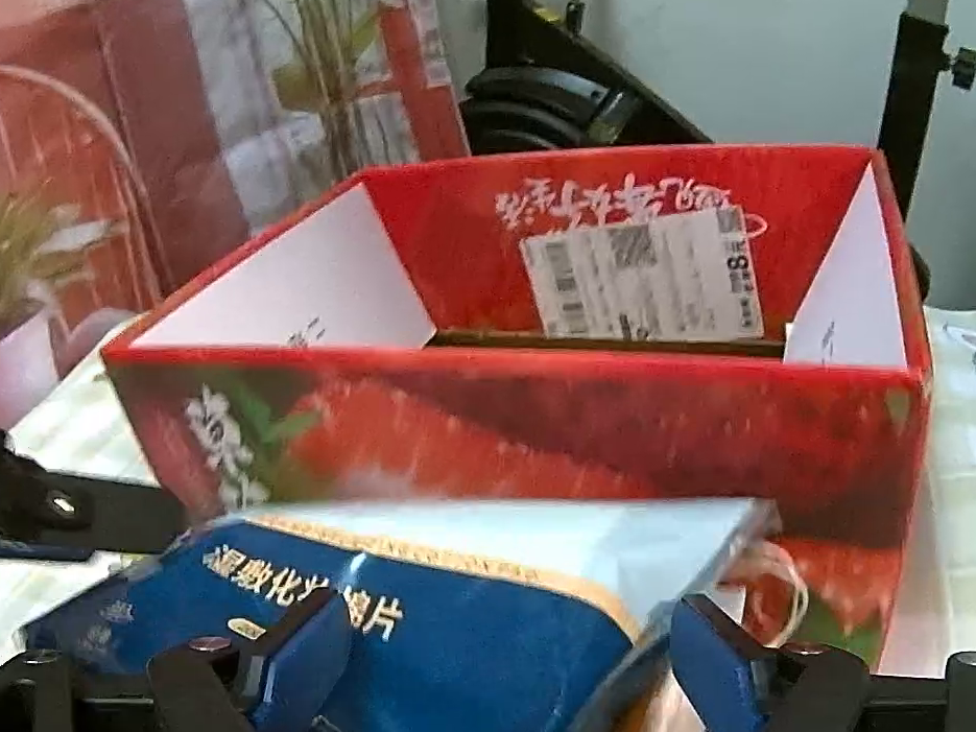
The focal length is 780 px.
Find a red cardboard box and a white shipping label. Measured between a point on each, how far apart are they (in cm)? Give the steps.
Red cardboard box: pixel (299, 372), depth ≈ 25.1 cm
White shipping label: pixel (676, 278), depth ≈ 41.7 cm
Gap in the image plane ≈ 17.3 cm
Depth gap = 41.7 - 25.1 = 16.6 cm
Total distance = √(gap in the image plane² + depth gap²) = √(17.3² + 16.6²) = 24.0 cm
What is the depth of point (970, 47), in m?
0.936
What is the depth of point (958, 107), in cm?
100.0
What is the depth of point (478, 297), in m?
0.473
